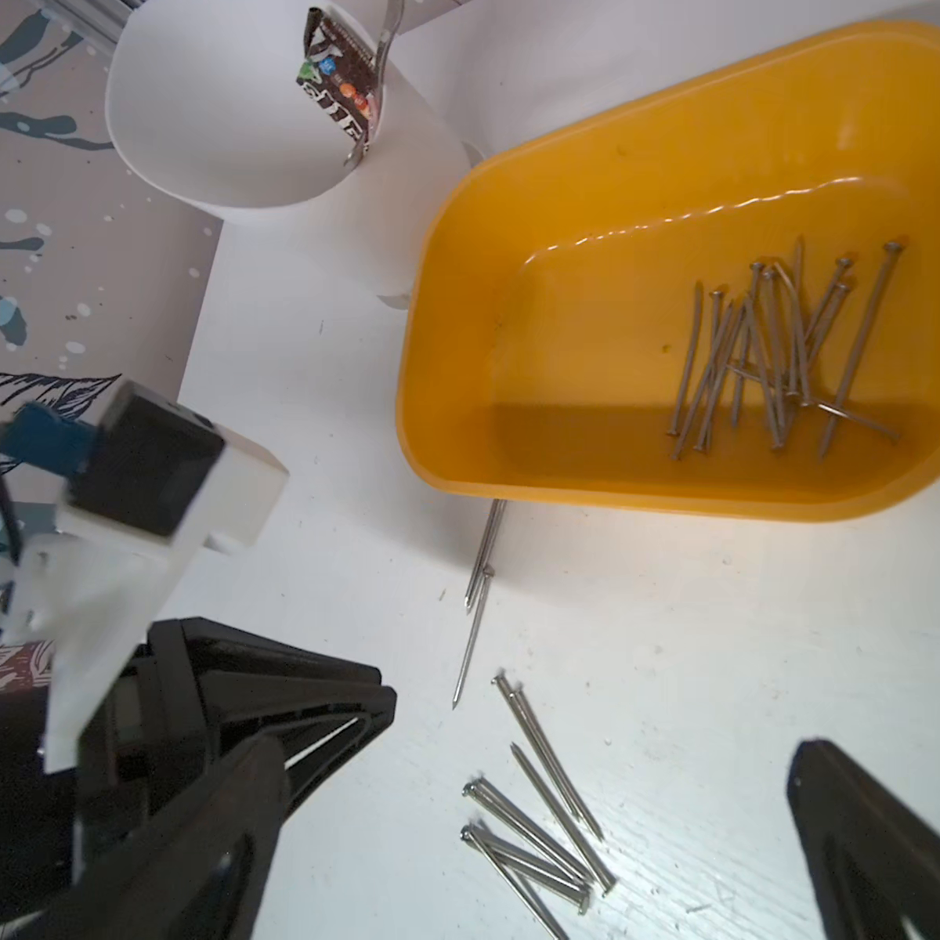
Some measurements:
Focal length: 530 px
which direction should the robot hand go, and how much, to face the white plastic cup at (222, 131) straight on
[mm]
left by 180 mm, up by 112 mm
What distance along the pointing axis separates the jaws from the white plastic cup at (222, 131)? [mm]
283 mm
